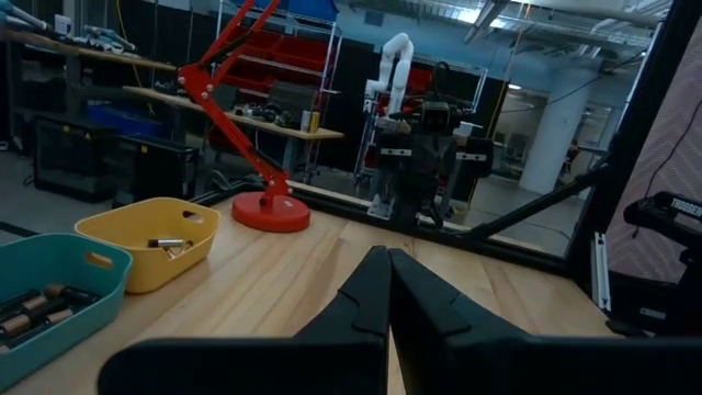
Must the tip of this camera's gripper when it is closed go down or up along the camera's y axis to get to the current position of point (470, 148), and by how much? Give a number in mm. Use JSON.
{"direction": "up", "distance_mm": 104}

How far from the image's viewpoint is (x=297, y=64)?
353.1 cm

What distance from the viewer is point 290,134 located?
2.52m

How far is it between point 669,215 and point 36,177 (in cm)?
339.6

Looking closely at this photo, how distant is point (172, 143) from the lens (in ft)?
7.75

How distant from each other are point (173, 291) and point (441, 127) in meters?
0.45

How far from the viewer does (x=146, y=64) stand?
323.1 centimetres

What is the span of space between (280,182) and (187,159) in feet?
6.34

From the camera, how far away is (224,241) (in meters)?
0.54

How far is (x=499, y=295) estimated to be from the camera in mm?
575

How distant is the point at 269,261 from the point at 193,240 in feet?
0.35

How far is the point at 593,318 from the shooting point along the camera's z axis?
0.57 meters

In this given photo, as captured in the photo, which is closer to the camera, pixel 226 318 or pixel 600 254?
pixel 226 318

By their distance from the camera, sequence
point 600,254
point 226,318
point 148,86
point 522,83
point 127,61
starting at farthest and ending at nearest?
point 522,83 → point 148,86 → point 127,61 → point 600,254 → point 226,318

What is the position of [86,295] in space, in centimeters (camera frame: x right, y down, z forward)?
(-25.9, 9.2, 34.1)

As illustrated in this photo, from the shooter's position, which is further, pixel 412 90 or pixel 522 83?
pixel 522 83

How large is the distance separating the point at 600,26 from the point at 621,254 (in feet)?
12.09

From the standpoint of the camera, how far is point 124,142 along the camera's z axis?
2.30 m

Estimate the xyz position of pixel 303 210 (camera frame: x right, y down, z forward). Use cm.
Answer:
(-9.5, 1.8, 67.7)

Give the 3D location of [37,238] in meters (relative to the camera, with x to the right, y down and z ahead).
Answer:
(-0.300, 0.036, 0.334)

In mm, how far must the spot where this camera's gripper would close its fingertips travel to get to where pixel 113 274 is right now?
344

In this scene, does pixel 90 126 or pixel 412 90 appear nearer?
pixel 90 126

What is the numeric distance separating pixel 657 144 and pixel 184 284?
5.720ft

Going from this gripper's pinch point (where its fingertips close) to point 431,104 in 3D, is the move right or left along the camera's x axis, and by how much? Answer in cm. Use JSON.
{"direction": "right", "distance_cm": 11.8}

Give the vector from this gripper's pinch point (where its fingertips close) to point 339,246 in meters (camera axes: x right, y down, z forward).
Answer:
(-0.035, 0.061, 0.514)

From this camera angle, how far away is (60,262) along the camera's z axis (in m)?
0.35

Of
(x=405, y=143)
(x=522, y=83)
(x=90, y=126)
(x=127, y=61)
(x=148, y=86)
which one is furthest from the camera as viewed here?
(x=522, y=83)
